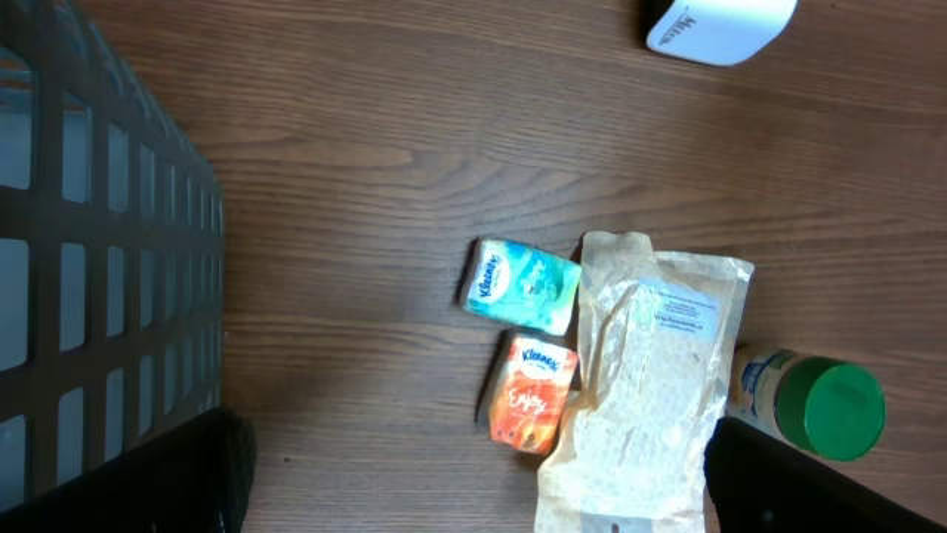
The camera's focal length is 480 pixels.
For the green-lidded jar, the stationary target, which direction must the teal packet be moved horizontally in the image?
a) right b) left
=> a) right
To reach the green-lidded jar, which way would the orange pack need to slide across the image, right or left?
a) right b) left
=> a) right
Is the orange pack less than 10 centimeters wide?
a) No b) Yes
=> b) Yes
Starting from the orange pack, which way in the image do you go to reach the teal packet: up or down?
a) up b) down
=> a) up
Toward the green-lidded jar, does the teal packet need to move up or down in the image?
a) up b) down
=> b) down
Quick one: the teal packet narrower than 2 centimeters?
a) Yes b) No
=> b) No
